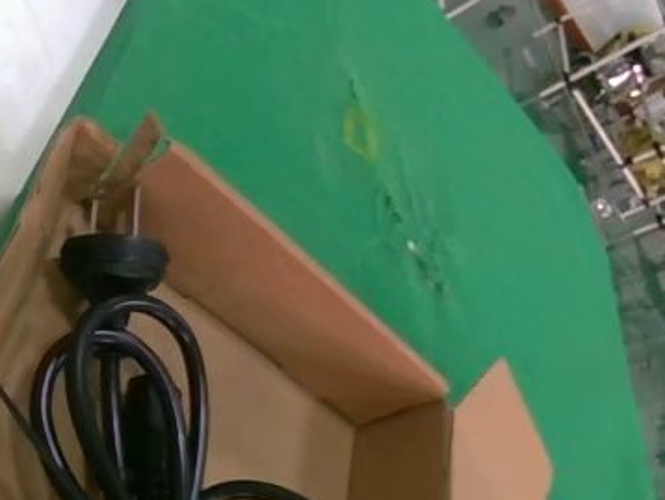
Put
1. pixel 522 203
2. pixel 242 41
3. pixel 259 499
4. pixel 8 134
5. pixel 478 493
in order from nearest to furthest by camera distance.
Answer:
pixel 259 499
pixel 8 134
pixel 478 493
pixel 242 41
pixel 522 203

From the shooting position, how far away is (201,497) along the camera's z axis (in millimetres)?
232

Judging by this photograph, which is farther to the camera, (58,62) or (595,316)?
(595,316)

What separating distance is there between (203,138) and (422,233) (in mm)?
198

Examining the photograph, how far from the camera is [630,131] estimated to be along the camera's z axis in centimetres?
451.1

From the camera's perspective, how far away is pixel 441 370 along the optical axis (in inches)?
17.63

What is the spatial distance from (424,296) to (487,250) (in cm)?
12.8

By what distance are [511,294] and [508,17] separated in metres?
4.08

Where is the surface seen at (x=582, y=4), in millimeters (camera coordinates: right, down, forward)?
(1617, -1601, 4944)

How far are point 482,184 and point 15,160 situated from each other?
43.2cm

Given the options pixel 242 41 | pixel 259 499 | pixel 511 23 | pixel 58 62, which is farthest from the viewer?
pixel 511 23

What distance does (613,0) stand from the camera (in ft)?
15.96

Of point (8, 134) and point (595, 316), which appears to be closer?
point (8, 134)

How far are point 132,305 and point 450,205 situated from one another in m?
0.36

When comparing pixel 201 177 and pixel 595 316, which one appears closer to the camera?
pixel 201 177

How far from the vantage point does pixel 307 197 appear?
0.40 meters

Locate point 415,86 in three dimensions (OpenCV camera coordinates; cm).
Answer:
(6.4, -13.0, 59.1)

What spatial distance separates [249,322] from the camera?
30.7 cm

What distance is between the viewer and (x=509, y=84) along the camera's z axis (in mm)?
3851

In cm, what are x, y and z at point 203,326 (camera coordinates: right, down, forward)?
(-5.4, 3.2, 30.0)

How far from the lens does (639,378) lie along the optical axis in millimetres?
3559

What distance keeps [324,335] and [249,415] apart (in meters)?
0.05

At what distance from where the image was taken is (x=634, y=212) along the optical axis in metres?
4.58
